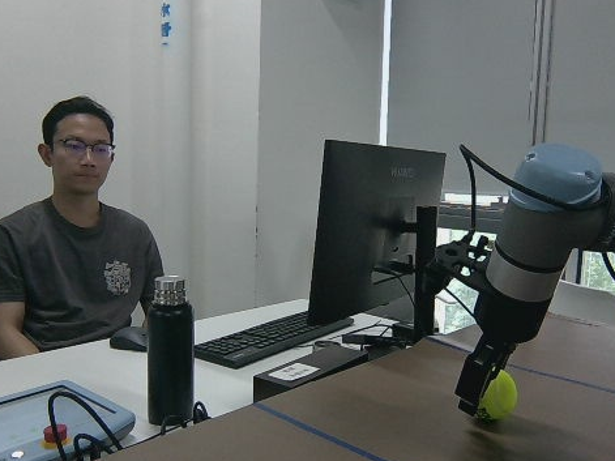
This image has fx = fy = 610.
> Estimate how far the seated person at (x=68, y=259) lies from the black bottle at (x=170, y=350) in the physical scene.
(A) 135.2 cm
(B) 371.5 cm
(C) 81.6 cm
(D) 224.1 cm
(C)
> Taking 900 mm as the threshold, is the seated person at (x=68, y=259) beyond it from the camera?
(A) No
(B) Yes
(B)
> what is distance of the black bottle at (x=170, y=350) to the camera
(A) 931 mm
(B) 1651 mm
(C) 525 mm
(A)
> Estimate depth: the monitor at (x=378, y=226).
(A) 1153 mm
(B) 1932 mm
(A)
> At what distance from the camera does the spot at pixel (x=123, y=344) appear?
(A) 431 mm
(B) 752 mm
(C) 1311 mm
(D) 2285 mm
(C)
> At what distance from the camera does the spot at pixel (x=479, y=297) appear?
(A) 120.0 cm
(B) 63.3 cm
(B)
